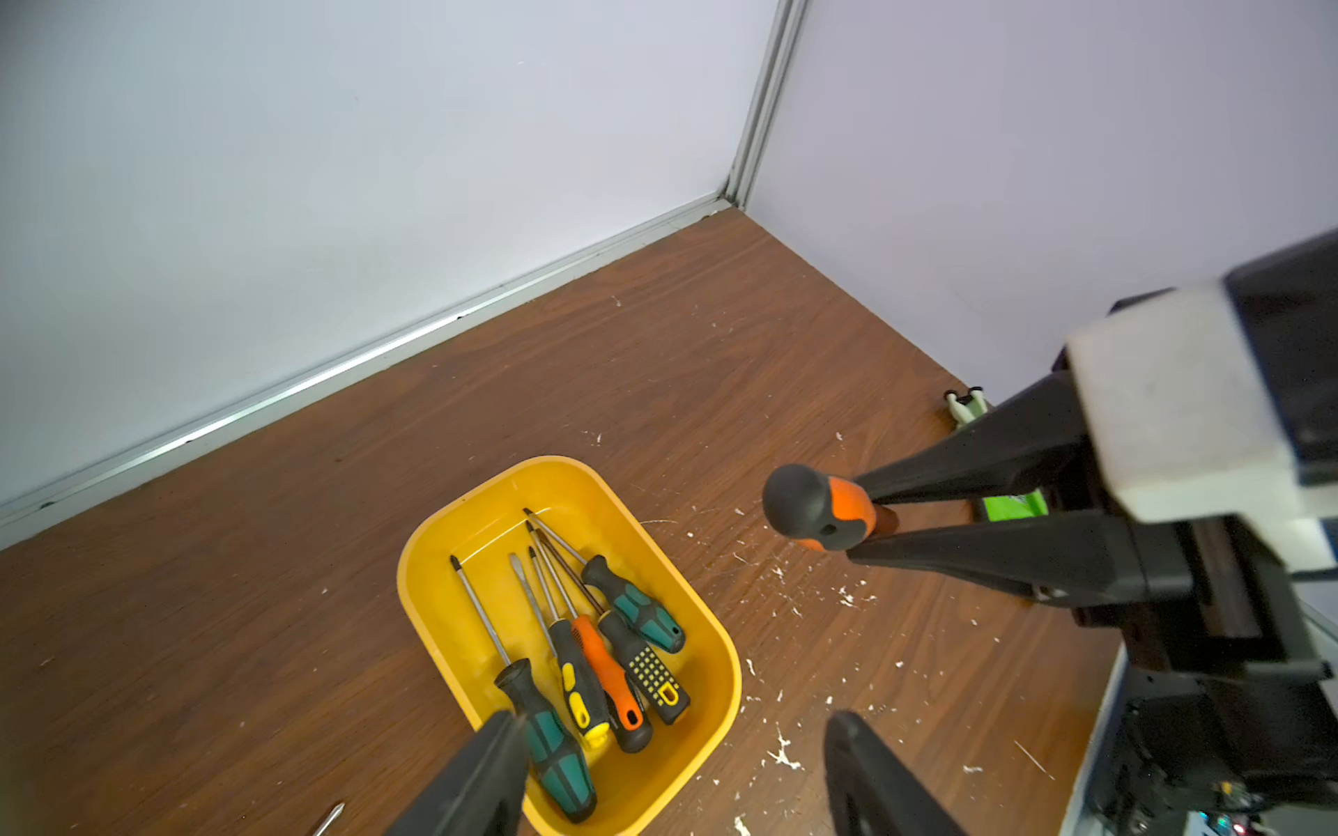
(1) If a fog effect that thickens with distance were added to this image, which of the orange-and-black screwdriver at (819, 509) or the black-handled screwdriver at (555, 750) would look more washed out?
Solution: the black-handled screwdriver
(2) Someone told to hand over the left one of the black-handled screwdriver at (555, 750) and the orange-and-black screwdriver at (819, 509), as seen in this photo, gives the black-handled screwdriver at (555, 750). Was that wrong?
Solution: no
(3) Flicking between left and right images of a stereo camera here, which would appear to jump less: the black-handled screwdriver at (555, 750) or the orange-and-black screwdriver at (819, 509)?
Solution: the black-handled screwdriver
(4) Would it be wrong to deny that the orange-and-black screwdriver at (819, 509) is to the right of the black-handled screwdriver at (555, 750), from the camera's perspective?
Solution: yes
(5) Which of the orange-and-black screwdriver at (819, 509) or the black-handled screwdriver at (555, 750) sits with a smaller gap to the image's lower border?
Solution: the black-handled screwdriver
